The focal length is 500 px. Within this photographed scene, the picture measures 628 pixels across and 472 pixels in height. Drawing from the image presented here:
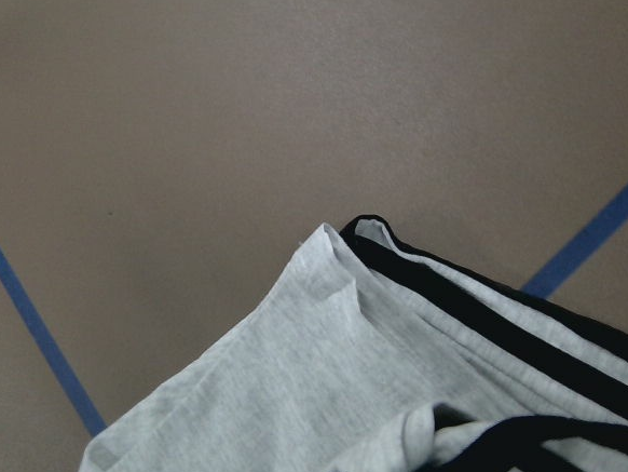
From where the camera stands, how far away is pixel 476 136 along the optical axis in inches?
8.83

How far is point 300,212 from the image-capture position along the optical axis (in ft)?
0.810

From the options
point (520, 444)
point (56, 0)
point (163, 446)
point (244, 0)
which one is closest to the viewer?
point (520, 444)

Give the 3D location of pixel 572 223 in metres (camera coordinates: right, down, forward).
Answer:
(0.108, -0.005, 0.206)

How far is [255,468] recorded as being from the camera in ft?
0.734

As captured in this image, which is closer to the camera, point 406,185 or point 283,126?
point 406,185

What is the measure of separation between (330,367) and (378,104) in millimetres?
127

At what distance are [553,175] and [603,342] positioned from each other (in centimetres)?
7.1

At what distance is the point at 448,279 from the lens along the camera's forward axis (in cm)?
21.6

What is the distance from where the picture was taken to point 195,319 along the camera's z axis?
0.251 m

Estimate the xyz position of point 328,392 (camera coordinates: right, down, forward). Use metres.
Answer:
(0.007, 0.070, 0.223)

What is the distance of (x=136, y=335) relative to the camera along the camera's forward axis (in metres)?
0.260

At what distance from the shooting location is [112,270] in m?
0.274

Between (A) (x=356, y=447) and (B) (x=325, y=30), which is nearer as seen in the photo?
(A) (x=356, y=447)

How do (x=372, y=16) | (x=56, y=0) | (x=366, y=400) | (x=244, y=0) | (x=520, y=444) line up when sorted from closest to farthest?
(x=520, y=444), (x=366, y=400), (x=372, y=16), (x=244, y=0), (x=56, y=0)

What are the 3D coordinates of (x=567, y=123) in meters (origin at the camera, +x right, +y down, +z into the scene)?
(0.111, -0.049, 0.217)

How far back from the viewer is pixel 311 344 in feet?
0.755

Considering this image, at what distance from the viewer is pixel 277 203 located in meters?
0.252

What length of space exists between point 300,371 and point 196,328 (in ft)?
0.192

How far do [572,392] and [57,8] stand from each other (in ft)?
1.237

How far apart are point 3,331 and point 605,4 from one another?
35.6cm

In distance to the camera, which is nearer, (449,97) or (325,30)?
(449,97)

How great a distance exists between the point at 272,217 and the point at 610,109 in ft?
0.528
